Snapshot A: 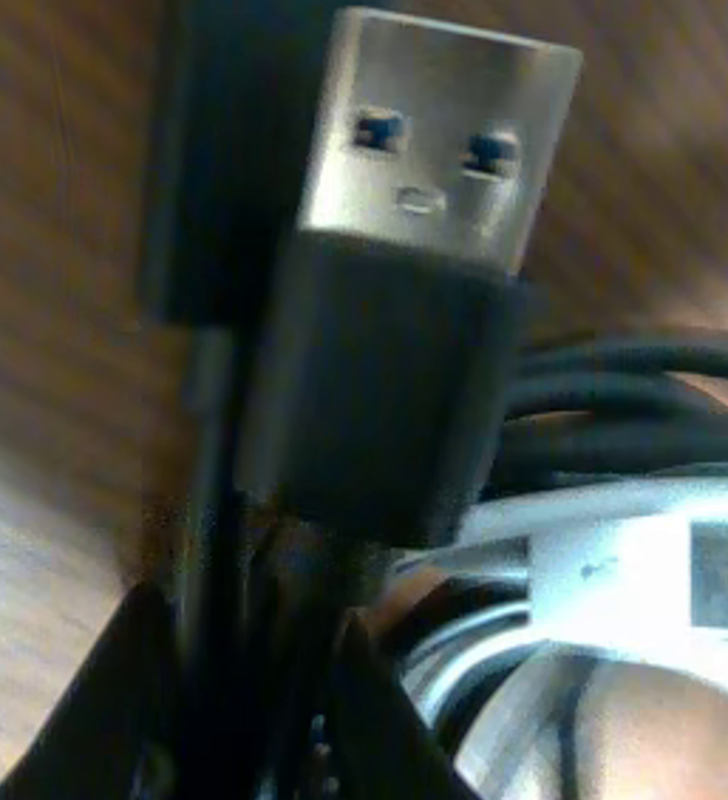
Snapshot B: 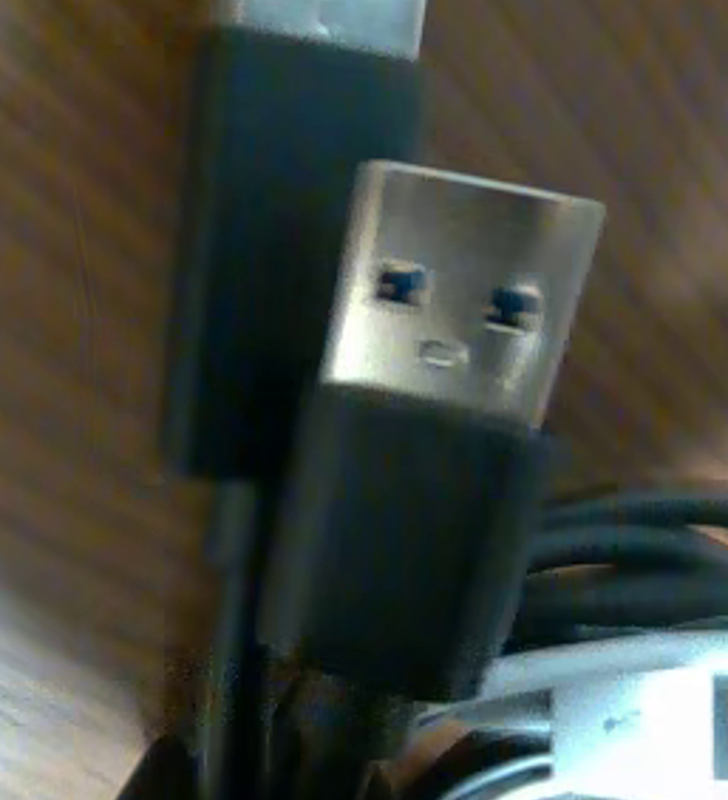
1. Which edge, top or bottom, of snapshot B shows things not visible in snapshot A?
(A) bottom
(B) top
B
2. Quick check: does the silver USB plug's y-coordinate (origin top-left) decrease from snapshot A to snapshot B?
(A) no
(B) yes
A
